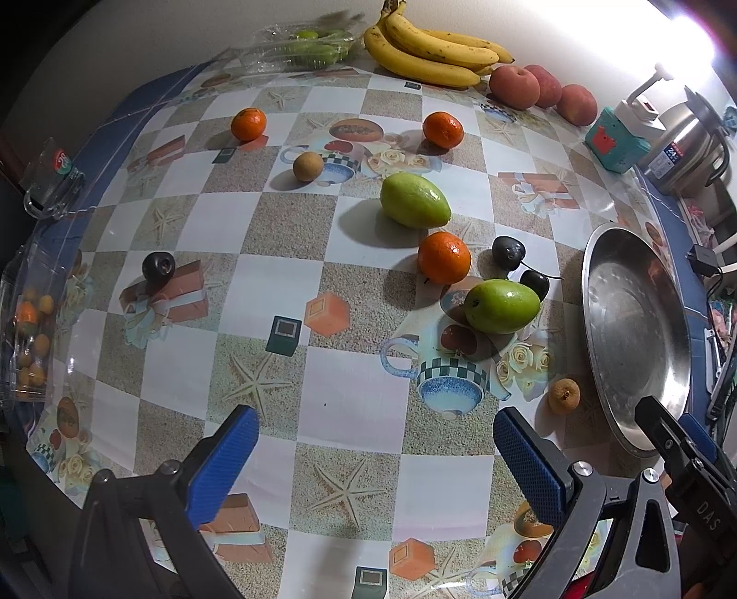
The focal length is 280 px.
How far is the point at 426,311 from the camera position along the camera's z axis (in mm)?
191

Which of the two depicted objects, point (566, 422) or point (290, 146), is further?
point (290, 146)

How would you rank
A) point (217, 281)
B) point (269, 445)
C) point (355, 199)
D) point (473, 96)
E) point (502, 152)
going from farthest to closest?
point (473, 96), point (502, 152), point (355, 199), point (217, 281), point (269, 445)

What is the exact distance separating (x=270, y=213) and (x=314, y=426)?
6.40 inches

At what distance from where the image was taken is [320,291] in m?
0.189

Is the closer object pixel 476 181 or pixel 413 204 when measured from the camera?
pixel 413 204

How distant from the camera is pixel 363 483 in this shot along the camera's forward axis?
15.8 centimetres

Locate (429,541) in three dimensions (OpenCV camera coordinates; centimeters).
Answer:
(3.7, 14.5, 14.7)

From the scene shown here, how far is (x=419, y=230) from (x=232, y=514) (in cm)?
24.8

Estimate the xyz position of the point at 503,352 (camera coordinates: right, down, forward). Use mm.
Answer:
(93, 20, 186)

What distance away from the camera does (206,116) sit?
23.1 centimetres

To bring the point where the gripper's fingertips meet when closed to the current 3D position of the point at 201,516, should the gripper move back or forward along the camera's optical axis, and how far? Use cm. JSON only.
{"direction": "back", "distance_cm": 7.6}

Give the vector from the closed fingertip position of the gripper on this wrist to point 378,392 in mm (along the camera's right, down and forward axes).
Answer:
(3, 8, 43)

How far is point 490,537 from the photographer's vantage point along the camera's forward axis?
0.147 metres

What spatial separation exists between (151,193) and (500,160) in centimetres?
36.8

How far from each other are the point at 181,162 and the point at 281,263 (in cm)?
19.2

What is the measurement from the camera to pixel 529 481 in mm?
74

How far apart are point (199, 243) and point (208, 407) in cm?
12.9

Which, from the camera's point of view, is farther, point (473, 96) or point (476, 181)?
point (473, 96)

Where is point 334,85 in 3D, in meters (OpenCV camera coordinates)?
(-0.048, -0.293, 0.253)

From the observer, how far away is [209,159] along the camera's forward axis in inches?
8.49

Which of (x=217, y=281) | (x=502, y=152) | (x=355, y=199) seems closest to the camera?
(x=217, y=281)

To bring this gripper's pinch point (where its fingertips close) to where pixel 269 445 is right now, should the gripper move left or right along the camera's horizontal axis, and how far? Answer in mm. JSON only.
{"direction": "left", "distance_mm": 66}

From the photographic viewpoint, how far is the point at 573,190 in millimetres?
239

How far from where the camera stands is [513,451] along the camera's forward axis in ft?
0.289

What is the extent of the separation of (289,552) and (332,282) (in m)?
0.192

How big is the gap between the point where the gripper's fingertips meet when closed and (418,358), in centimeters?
5.9
